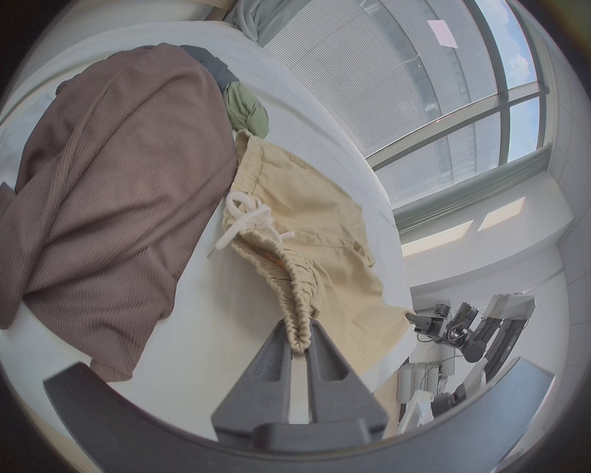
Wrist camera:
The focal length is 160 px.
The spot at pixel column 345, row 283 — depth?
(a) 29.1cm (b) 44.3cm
(a)

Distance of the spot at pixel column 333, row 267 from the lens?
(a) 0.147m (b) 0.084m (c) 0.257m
(c)

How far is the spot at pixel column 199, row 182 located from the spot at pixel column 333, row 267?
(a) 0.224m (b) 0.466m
(a)

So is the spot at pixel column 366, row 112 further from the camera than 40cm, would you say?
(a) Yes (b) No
(a)

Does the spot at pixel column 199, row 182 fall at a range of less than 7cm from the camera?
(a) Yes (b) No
(b)

